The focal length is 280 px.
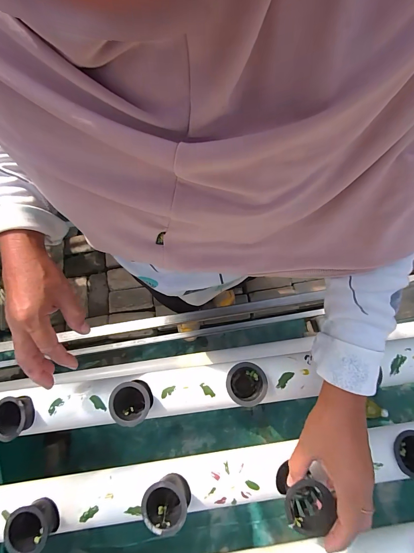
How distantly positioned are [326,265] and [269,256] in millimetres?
60

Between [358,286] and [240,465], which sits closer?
[358,286]

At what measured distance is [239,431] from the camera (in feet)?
4.089

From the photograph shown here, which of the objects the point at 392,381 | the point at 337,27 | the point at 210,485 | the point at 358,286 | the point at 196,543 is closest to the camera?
the point at 337,27

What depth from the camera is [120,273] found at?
141.0 cm

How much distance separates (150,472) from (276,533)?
1184mm

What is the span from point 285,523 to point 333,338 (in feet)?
4.242

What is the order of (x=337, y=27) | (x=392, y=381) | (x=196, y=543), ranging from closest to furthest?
(x=337, y=27) → (x=392, y=381) → (x=196, y=543)

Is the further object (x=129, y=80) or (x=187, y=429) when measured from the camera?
(x=187, y=429)

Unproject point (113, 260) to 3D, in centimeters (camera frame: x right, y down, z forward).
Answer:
(-47.7, -8.1, 145.0)

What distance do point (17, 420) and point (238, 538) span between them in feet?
4.087

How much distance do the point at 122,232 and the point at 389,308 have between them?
0.279m

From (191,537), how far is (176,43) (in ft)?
5.077

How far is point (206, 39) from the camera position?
0.144 meters

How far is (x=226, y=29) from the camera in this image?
0.456 feet

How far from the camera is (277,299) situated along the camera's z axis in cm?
68.4

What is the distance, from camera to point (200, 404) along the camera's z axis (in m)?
0.378

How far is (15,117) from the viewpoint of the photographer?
0.193 meters

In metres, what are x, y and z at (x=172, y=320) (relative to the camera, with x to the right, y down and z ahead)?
(-0.084, 0.107, 0.700)

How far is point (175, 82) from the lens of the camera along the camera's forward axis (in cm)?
16.4

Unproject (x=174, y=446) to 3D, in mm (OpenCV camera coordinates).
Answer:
(-142, 748, 1253)

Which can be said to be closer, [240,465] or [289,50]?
[289,50]

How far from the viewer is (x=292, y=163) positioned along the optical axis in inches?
7.97
